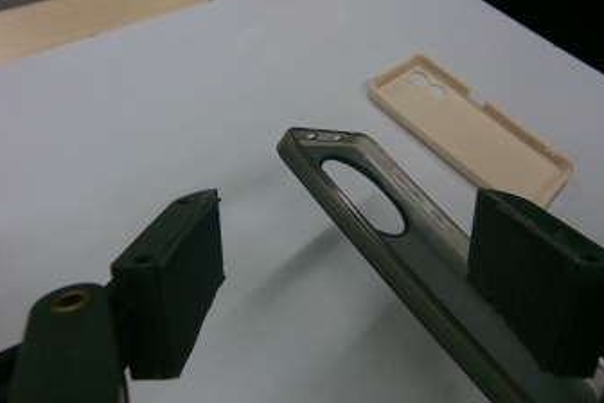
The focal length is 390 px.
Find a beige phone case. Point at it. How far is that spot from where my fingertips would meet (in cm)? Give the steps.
Where the fingertips would meet: at (349, 213), depth ≈ 11.4 cm
Beige phone case: at (475, 125), depth ≈ 32.9 cm
Forward = object depth - fingertip depth = 32.9 - 11.4 = 21.5 cm
Right of the fingertips ≈ 12.5 cm
Down from the fingertips ≈ -6.0 cm
Straight-line distance = sqrt(forward^2 + right^2 + down^2) = sqrt(21.5^2 + 12.5^2 + (-6.0)^2) = 25.6 cm
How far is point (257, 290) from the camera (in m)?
0.225
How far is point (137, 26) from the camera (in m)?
0.337
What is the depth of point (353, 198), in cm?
27.1
